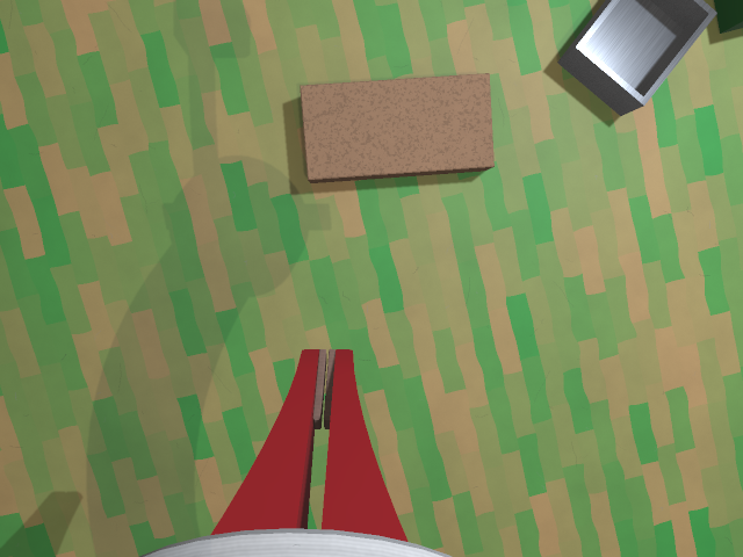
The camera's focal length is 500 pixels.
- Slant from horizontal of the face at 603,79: 89 deg
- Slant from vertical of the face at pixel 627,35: 90 deg
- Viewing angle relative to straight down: 5 deg
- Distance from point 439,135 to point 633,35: 7.3 inches
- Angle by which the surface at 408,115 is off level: 0 deg
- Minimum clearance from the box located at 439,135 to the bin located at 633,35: 2.6 inches
